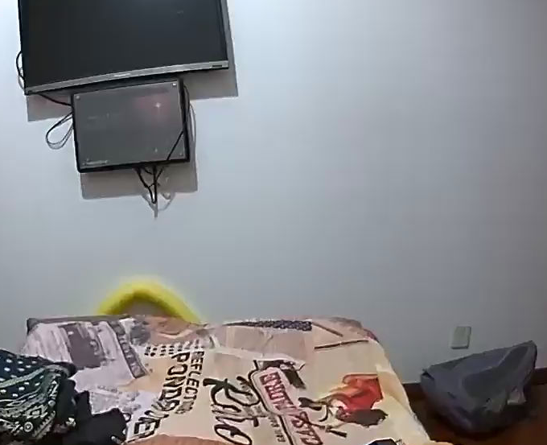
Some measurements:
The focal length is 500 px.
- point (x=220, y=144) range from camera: 1.76m
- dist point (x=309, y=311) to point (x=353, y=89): 0.84m
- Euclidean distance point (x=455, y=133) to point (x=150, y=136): 1.15m
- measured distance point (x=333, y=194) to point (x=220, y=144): 0.45m
